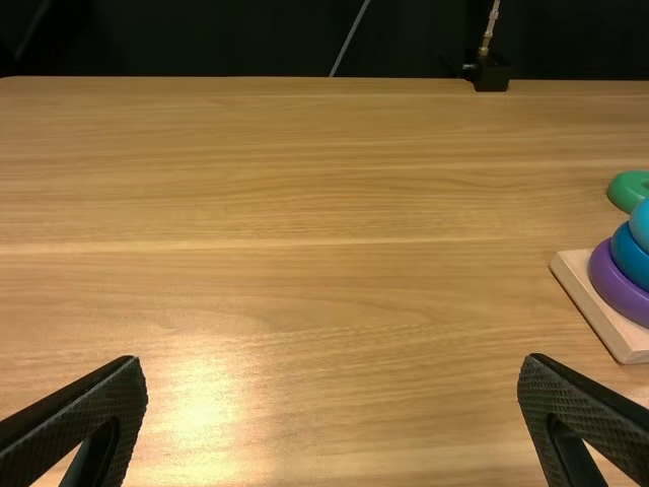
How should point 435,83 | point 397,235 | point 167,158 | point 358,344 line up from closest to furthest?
point 358,344, point 397,235, point 167,158, point 435,83

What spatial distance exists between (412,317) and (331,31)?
47.2cm

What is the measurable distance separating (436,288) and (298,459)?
146 mm

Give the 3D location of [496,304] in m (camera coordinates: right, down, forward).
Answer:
(0.116, 0.043, 0.272)

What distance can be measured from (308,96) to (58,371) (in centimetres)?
41.7

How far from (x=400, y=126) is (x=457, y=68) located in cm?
19.9

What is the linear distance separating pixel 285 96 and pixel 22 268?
13.94 inches

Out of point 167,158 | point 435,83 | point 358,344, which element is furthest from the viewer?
point 435,83

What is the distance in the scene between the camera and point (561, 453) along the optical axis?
0.068 m

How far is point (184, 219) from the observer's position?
0.328 metres

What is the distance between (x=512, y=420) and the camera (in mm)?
212

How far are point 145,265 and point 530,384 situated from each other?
27.3cm

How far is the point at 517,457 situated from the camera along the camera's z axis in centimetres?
19.8

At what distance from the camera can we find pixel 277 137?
1.435 feet

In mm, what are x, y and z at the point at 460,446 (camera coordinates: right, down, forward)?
(68, 105, 201)

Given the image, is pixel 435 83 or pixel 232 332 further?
pixel 435 83

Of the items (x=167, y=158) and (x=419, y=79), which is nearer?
(x=167, y=158)

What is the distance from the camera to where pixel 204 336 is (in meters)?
0.246

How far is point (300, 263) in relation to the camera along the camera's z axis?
295 millimetres

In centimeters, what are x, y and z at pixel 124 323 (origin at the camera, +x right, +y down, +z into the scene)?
(-13.0, 5.2, 25.1)

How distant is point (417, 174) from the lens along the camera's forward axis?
1.284 ft

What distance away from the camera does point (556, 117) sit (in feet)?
1.643

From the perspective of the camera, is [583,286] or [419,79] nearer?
[583,286]
